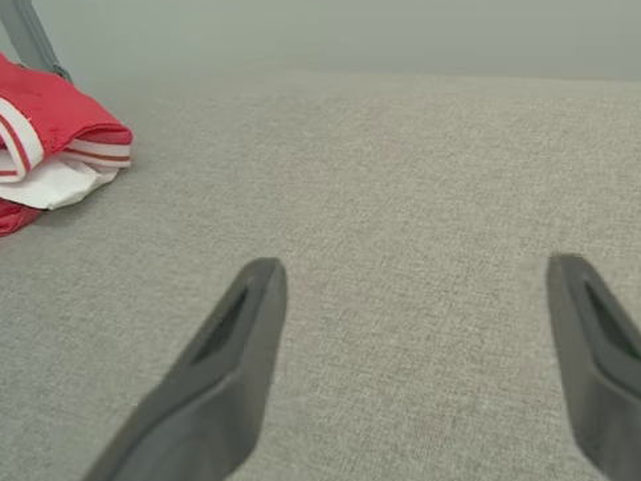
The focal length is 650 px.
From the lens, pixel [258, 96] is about 52.3 cm away.
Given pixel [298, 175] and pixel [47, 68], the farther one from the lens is pixel [47, 68].
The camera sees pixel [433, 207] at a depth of 33.7 cm.
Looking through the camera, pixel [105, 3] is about 100.2 cm away.
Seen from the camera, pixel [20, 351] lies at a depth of 32.9 cm.
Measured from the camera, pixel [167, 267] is 35.0 cm away.
